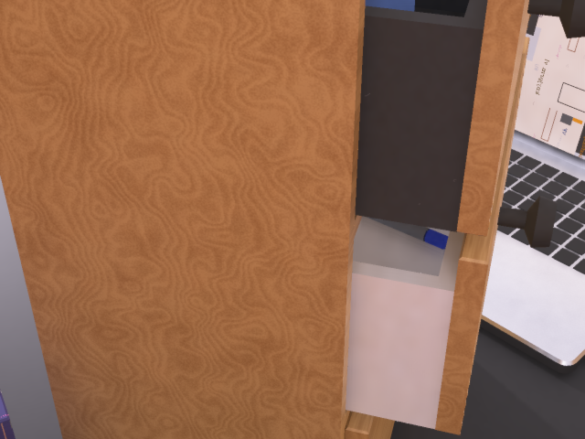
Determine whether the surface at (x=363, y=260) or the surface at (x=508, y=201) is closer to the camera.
surface at (x=363, y=260)

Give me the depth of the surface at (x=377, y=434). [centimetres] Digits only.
49.6

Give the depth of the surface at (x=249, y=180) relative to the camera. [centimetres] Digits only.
36.3

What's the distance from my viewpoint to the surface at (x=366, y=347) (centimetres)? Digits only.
42.3

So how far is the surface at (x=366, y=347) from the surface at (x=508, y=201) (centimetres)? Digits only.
40.1

